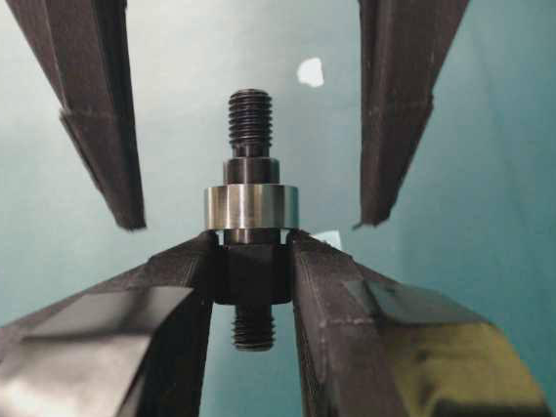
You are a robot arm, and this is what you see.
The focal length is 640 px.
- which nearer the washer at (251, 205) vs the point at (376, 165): The point at (376, 165)
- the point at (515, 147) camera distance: 0.252 m
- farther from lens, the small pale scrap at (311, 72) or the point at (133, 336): The small pale scrap at (311, 72)
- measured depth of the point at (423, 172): 0.250 m
